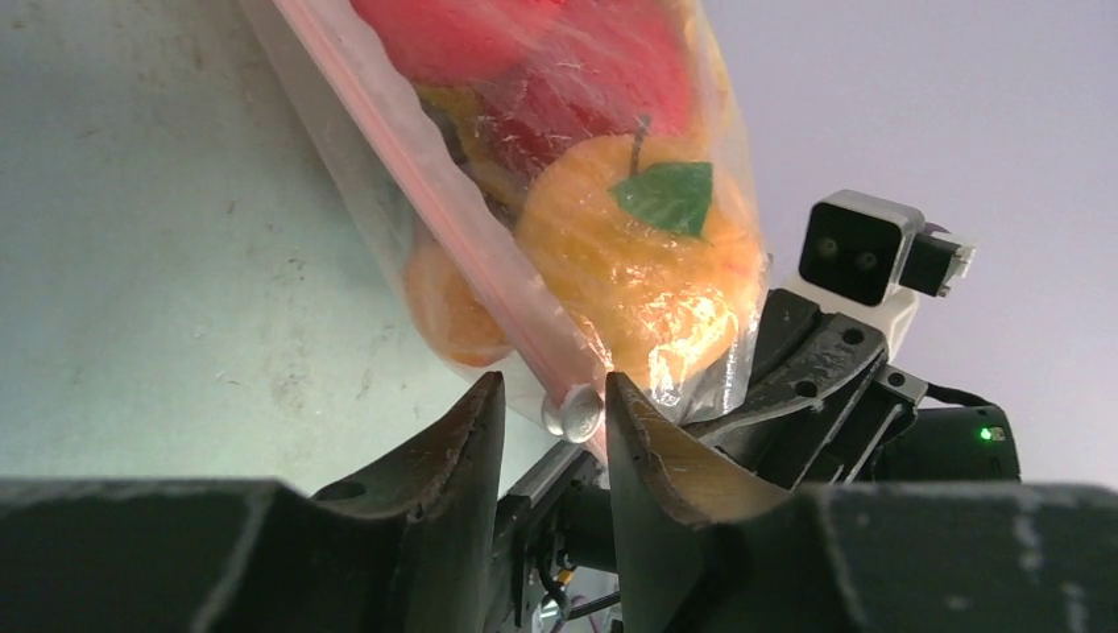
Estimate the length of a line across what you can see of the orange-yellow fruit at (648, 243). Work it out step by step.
Actual span ~ 7.6 cm
Edges: (573, 147), (729, 346)
Span in the image = sqrt((729 - 573)**2 + (346 - 147)**2) = 253 px
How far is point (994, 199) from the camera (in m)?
0.615
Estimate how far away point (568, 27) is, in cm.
15.2
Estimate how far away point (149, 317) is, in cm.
13.0
